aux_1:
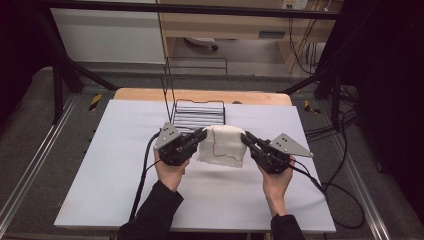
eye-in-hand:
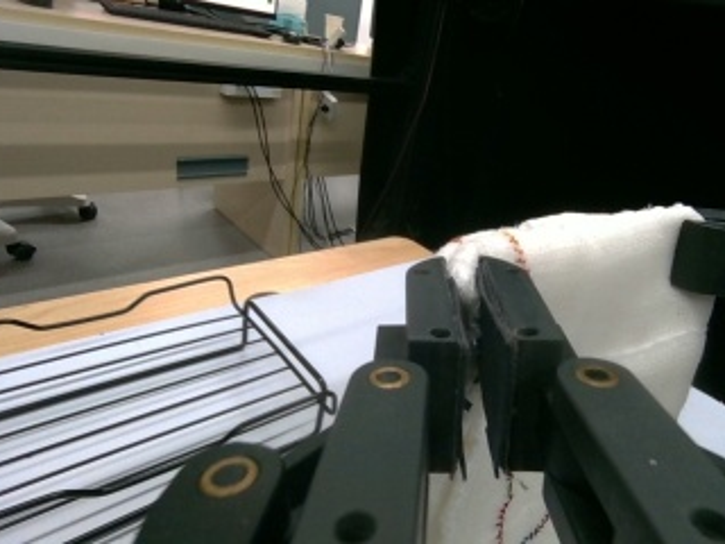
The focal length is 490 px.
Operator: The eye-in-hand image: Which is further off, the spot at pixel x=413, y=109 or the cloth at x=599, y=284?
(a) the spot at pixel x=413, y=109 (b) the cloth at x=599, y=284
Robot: a
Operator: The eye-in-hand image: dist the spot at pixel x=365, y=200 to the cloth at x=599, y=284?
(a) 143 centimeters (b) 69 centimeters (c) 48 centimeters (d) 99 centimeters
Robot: a
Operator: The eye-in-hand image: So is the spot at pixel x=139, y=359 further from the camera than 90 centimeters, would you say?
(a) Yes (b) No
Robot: b
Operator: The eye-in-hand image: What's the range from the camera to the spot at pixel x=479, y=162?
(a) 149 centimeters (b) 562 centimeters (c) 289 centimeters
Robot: a
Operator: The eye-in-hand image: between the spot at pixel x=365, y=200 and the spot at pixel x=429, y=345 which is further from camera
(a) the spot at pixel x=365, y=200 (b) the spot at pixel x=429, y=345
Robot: a
